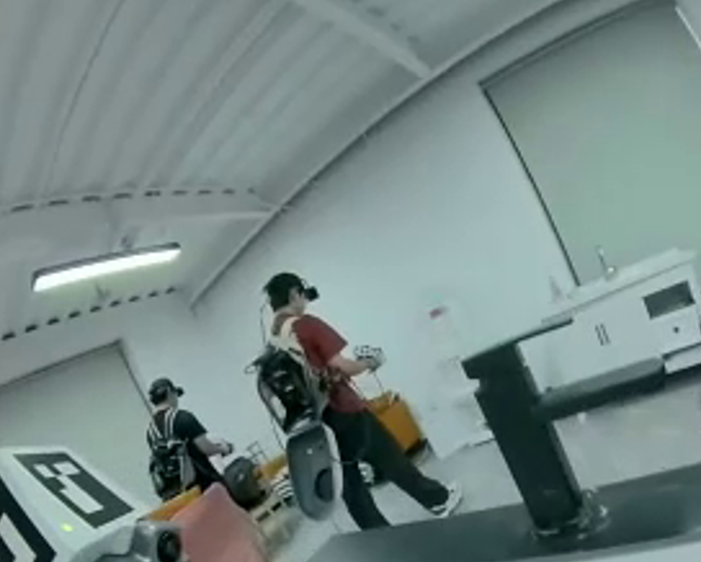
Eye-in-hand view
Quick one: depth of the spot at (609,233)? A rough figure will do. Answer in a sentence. The spot at (609,233) is at a depth of 2.5 metres.
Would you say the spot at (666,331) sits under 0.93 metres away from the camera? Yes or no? No.
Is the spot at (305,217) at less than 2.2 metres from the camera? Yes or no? No.
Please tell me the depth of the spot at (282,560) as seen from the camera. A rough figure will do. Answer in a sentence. The spot at (282,560) is at a depth of 2.3 metres.
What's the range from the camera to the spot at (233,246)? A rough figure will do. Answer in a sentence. Looking through the camera, the spot at (233,246) is about 4.4 metres away.
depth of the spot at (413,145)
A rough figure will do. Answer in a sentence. The camera sees the spot at (413,145) at a depth of 3.3 metres.
